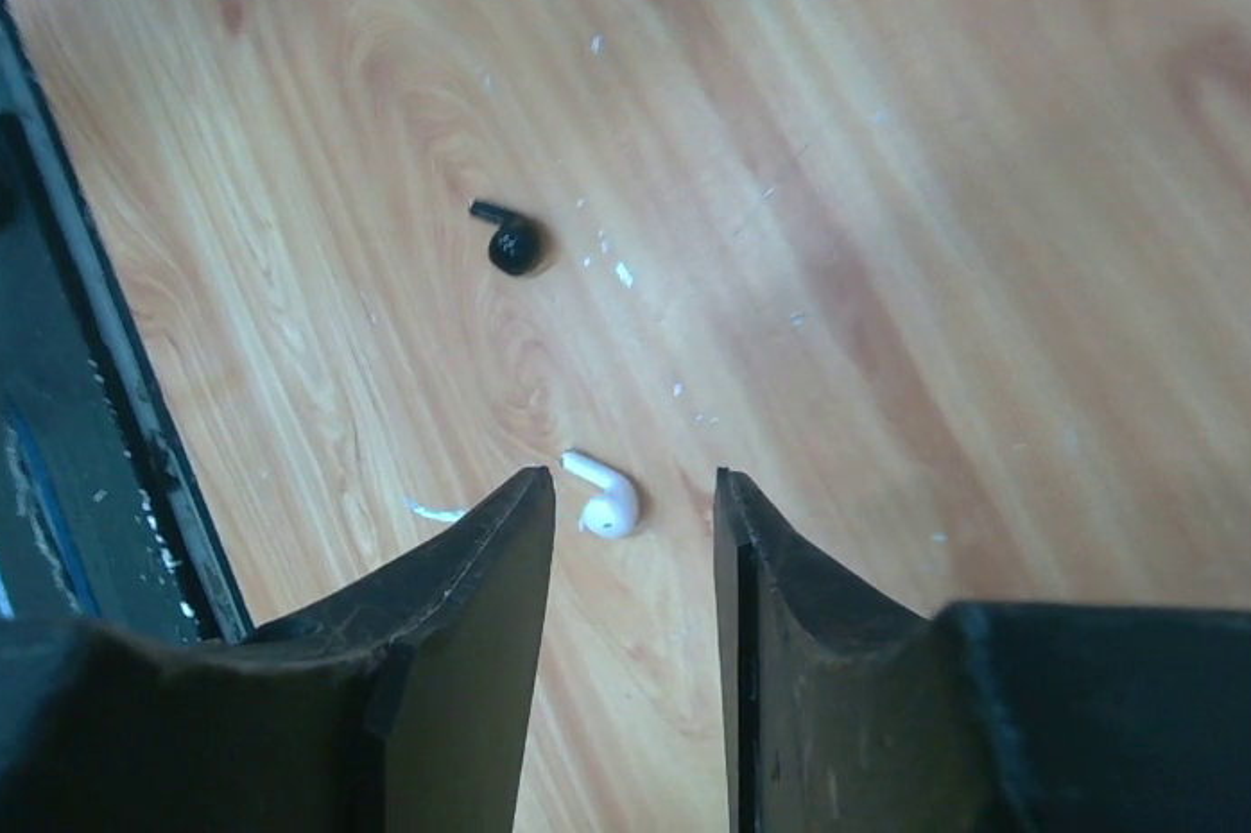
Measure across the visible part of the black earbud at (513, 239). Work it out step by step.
Actual size: about 2.5 cm
Endpoints: (498, 204), (529, 273)
Size in pixels = sqrt((529 - 498)^2 + (273 - 204)^2) = 76 px
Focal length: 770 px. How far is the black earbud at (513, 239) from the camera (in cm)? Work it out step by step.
Distance from the camera = focal length * actual size / size in pixels = 770 * 2.5 / 76 = 25.3 cm
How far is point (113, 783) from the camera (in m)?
0.039
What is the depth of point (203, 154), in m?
0.306
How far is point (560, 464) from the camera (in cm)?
24.5
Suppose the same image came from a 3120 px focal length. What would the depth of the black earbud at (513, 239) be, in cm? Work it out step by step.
Distance from the camera = focal length * actual size / size in pixels = 3120 * 2.5 / 76 = 102.6 cm
